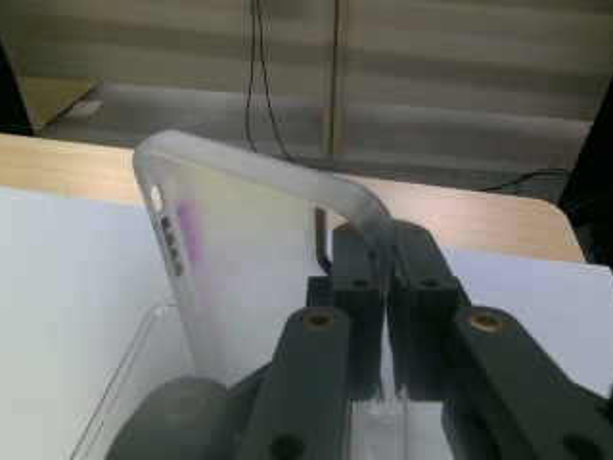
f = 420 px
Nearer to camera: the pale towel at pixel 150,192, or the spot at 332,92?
No pale towel visible
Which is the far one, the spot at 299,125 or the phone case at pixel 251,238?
spot at 299,125
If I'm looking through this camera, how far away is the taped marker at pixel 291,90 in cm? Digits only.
No taped marker in view
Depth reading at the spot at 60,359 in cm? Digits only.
23.0
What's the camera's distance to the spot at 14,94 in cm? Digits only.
119.0
